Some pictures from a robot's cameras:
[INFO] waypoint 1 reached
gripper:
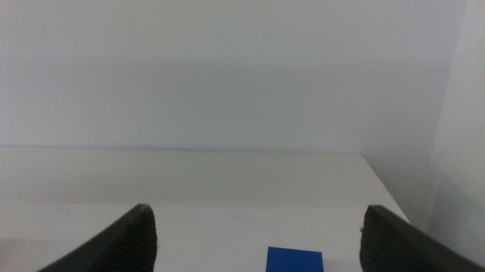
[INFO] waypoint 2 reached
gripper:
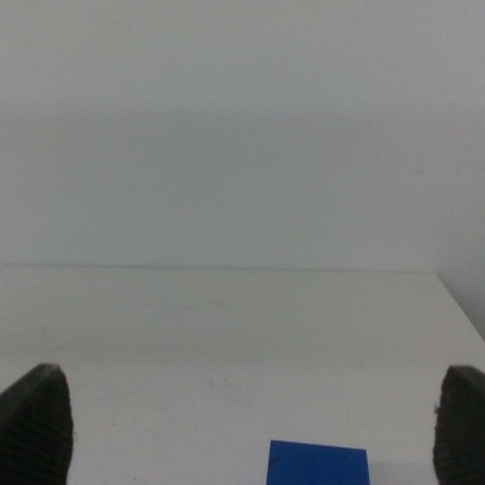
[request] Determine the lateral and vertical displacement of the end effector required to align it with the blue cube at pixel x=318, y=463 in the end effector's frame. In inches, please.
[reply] right by 1.8 inches and down by 5.9 inches
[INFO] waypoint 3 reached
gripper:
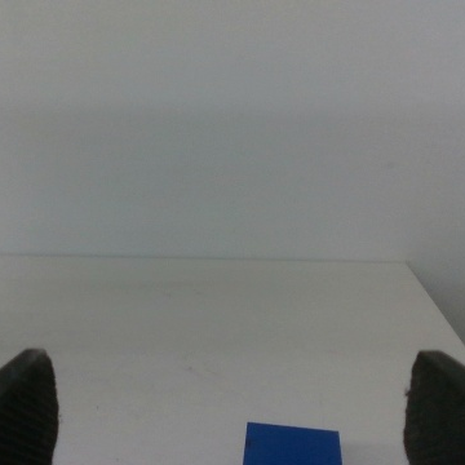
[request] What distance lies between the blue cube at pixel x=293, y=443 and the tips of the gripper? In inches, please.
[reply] 9.0 inches
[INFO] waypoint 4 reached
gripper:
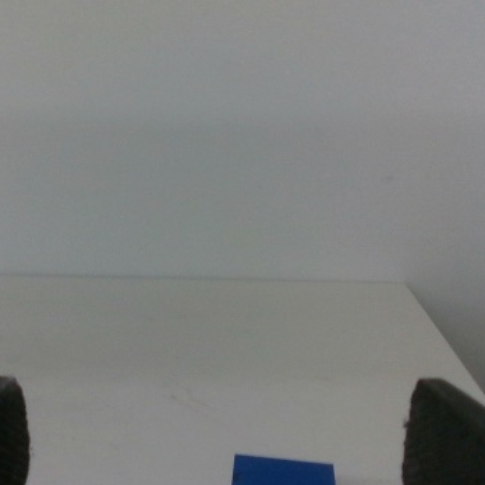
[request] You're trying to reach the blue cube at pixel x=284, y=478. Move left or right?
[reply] right
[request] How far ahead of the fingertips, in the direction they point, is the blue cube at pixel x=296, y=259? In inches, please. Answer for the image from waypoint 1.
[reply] 6.6 inches
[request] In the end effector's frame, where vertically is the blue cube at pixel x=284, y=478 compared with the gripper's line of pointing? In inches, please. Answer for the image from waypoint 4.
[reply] down by 6.0 inches
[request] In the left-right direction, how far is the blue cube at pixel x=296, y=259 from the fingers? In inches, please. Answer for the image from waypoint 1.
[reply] right by 1.8 inches
